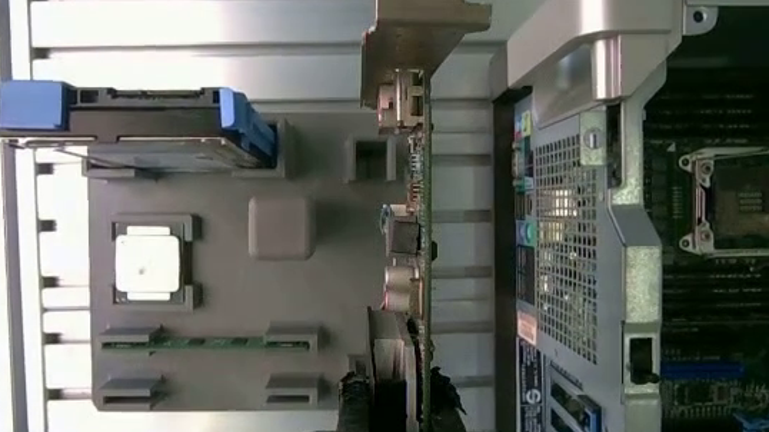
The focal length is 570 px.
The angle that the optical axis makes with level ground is 89°.
